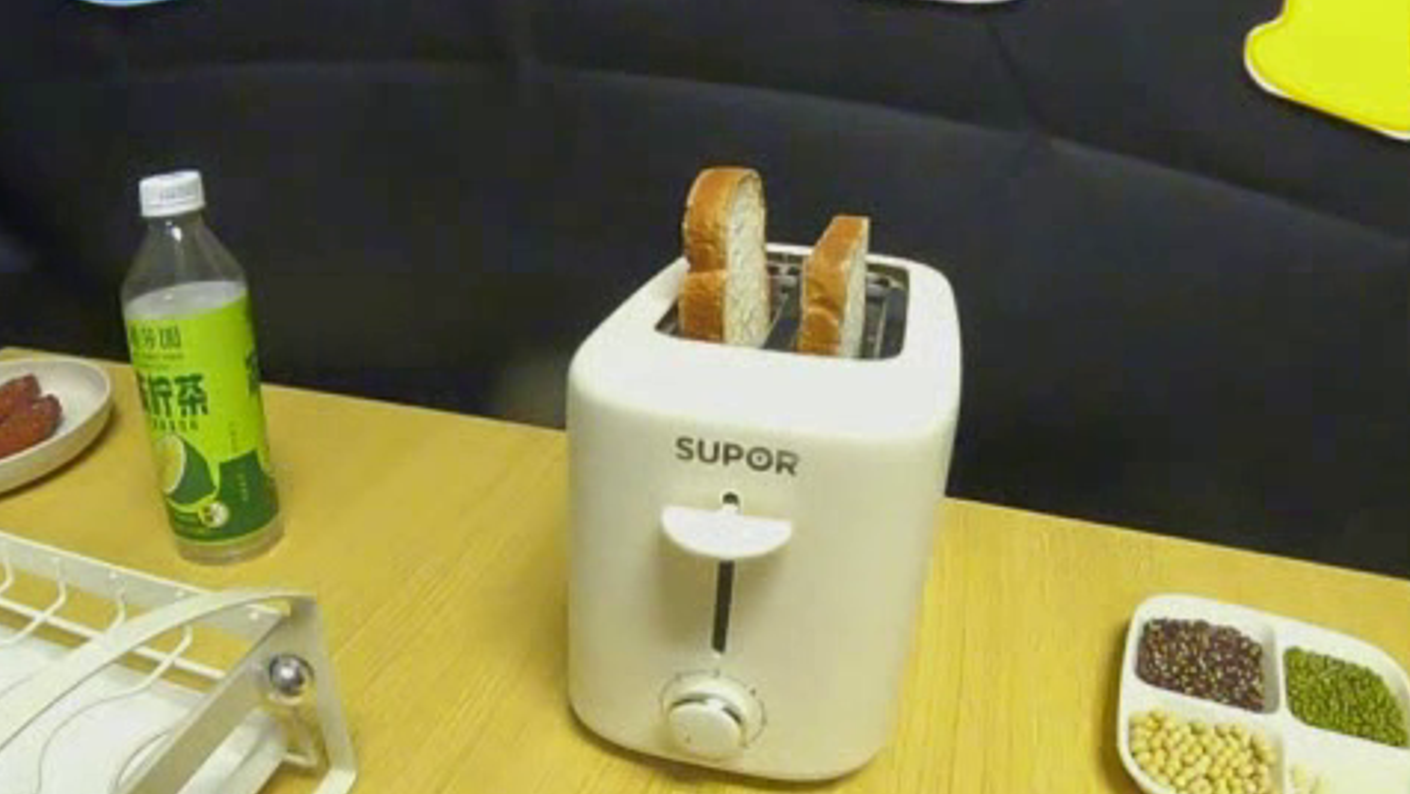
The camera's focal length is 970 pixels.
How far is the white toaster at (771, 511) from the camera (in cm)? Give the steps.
True size ~ 11.3 cm
Edges: (570, 493), (936, 527)
Apparent size = sqrt((936 - 570)**2 + (527 - 493)**2) = 368 px
Depth = focal length * true size / apparent size = 970 * 11.3 / 368 = 29.8 cm
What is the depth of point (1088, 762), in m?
0.348
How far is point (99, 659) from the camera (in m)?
0.208
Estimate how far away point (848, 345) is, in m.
0.319
